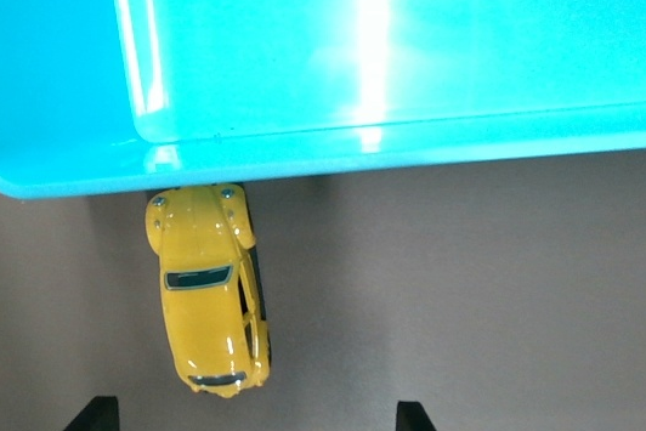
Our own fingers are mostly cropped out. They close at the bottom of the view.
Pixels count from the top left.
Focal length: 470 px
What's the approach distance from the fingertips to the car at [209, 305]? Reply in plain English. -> The approach-axis offset between the TCP and the car at [209, 305] is 4 centimeters.
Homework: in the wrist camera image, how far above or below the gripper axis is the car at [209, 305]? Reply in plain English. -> The vertical component of the car at [209, 305]'s offset from the gripper axis, in the wrist image, is 3 centimeters up.
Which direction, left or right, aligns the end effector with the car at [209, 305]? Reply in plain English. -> The car at [209, 305] lies to the gripper's left.
